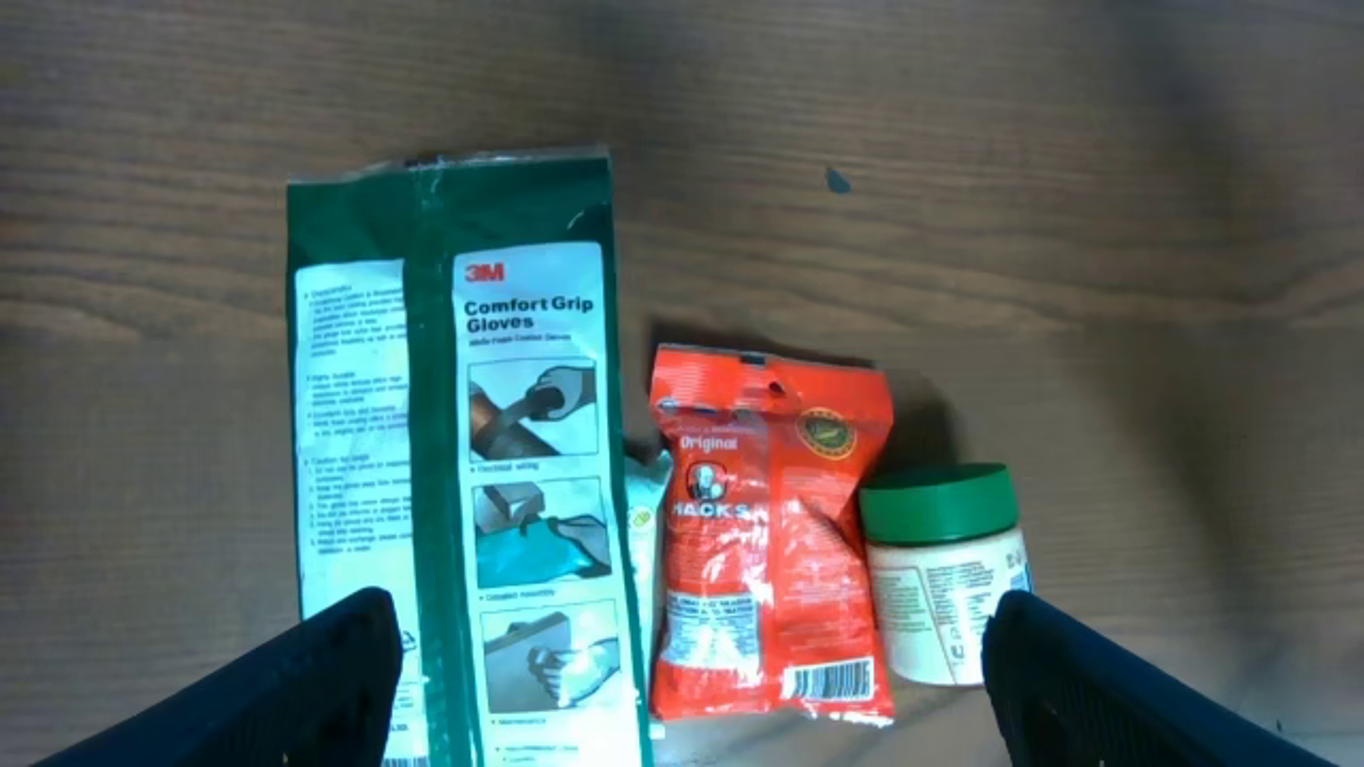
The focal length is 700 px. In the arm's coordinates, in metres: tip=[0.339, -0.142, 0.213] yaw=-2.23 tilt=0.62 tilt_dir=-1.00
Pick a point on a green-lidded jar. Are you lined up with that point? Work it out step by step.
Green-lidded jar: pixel (940, 512)
Spot straight below the gripper: (577, 526)
Gap right in the image ≈ 0.146 m
Gap up in the image ≈ 0.006 m
Image right, in the arm's axes = (cos(yaw), sin(yaw)) = (cos(-2.23), sin(-2.23)) = (-0.612, -0.790)
Image up, in the arm's axes = (-sin(yaw), cos(yaw)) = (0.790, -0.612)
Move = gap right × image right + gap up × image up = 0.146 × (-0.612, -0.790) + 0.006 × (0.790, -0.612) = (-0.085, -0.119) m
Goal = tip + move = (0.339, -0.142) + (-0.085, -0.119) = (0.254, -0.261) m
Length of the move = √((-0.085)² + (-0.119)²) = 0.146 m
Lined up (within 0.02 m)? 0.146 ≥ 0.02, so no
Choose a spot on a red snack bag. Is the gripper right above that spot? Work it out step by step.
Red snack bag: pixel (774, 422)
Spot straight below the gripper: (577, 526)
Gap right in the image ≈ 0.085 m
Gap up in the image ≈ 0.043 m
Image right, in the arm's axes = (cos(yaw), sin(yaw)) = (cos(-2.23), sin(-2.23)) = (-0.612, -0.790)
Image up, in the arm's axes = (-sin(yaw), cos(yaw)) = (0.790, -0.612)
Move = gap right × image right + gap up × image up = 0.085 × (-0.612, -0.790) + 0.043 × (0.790, -0.612) = (-0.018, -0.093) m
Goal = tip + move = (0.339, -0.142) + (-0.018, -0.093) = (0.321, -0.235) m
Length of the move = √((-0.018)² + (-0.093)²) = 0.095 m
Lined up (within 0.02 m)? 0.095 ≥ 0.02, so no
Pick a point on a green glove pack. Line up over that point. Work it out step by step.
Green glove pack: pixel (452, 252)
Spot straight below the gripper: (577, 526)
Gap right in the image ≈ -0.053 m
Gap up in the image ≈ 0.109 m
Image right, in the arm's axes = (cos(yaw), sin(yaw)) = (cos(-2.23), sin(-2.23)) = (-0.612, -0.790)
Image up, in the arm's axes = (-sin(yaw), cos(yaw)) = (0.790, -0.612)
Move = gap right × image right + gap up × image up = -0.053 × (-0.612, -0.790) + 0.109 × (0.790, -0.612) = (0.119, -0.025) m
Goal = tip + move = (0.339, -0.142) + (0.119, -0.025) = (0.458, -0.167) m
Length of the move = √(0.119² + (-0.025)²) = 0.122 m
Lined up before the move (within 0.02 m)? 0.122 ≥ 0.02, so no
